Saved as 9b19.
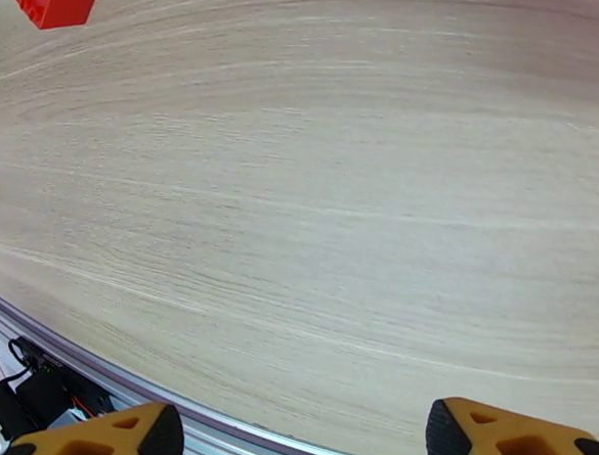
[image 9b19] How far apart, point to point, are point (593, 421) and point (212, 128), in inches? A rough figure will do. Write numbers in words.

Eleven inches

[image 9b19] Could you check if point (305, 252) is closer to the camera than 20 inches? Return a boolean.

True

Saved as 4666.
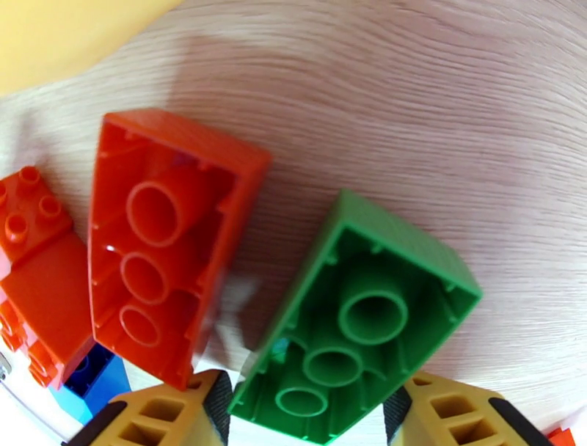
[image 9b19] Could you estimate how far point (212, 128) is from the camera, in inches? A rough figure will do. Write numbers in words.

Nine inches

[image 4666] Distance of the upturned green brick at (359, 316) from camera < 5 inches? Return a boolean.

True

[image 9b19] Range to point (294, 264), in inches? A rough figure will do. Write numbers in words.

Nine inches

